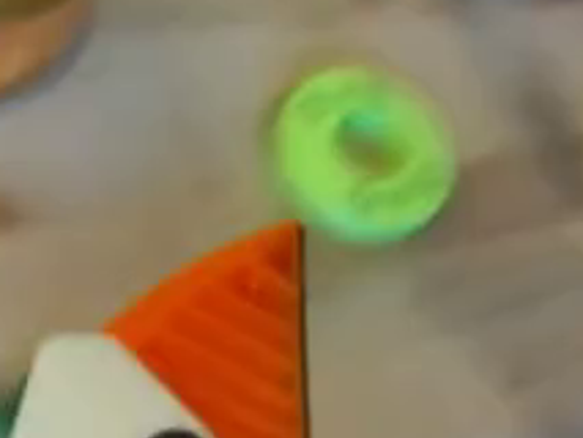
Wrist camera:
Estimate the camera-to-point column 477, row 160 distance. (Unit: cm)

52.0 cm

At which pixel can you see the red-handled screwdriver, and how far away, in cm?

This image doesn't seem to have a red-handled screwdriver in it.

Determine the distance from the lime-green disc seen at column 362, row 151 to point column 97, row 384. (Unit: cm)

36.4 cm

